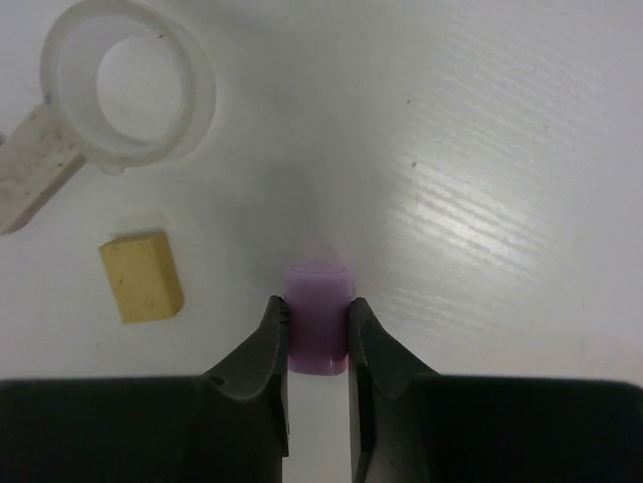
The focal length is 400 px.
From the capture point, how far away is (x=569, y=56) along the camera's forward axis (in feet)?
0.425

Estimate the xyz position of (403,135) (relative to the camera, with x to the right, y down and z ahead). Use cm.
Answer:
(2.7, -3.8, 13.9)

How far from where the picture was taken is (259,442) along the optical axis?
69 millimetres

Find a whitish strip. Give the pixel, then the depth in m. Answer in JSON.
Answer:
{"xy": [35, 166], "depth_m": 0.138}

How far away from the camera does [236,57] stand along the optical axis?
0.442ft

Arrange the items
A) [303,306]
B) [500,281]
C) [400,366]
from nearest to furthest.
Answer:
[400,366], [303,306], [500,281]

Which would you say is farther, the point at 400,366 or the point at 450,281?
the point at 450,281

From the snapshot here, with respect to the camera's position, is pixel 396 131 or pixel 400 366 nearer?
pixel 400 366

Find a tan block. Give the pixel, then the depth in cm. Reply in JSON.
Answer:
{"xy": [142, 275], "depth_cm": 14.6}

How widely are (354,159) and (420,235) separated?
0.038 metres

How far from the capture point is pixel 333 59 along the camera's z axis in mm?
133

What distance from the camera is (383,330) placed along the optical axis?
0.350ft

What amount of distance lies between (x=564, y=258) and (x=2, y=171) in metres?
0.207

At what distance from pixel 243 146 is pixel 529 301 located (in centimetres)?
12.4

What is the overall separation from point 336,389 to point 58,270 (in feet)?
0.410

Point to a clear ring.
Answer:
(129,86)

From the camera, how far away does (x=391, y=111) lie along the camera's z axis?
0.449 feet

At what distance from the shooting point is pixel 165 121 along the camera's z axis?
140 mm

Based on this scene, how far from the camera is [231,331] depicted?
16.4 cm

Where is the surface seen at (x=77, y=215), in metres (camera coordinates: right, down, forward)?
(-0.097, -0.011, 0.153)
